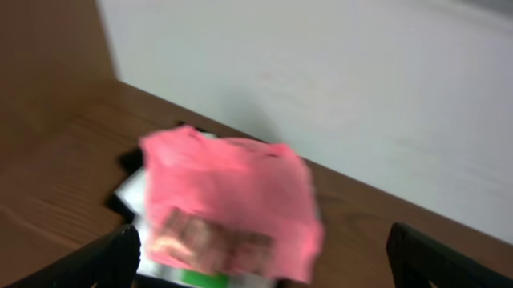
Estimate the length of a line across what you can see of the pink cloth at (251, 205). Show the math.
Real size: about 25.0 cm
Edges: (149, 186), (316, 218)
Size in the image = sqrt((316 - 149)^2 + (218 - 186)^2) = 170 px
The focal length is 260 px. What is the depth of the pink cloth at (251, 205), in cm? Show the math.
Distance from the camera = focal length * real size / size in the image = 260 * 25.0 / 170 = 38.2 cm
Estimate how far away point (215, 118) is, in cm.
60.0
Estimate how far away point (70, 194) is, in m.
0.436
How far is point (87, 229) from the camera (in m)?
0.409
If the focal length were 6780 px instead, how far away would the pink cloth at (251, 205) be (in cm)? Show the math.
Distance from the camera = focal length * real size / size in the image = 6780 * 25.0 / 170 = 997.1 cm
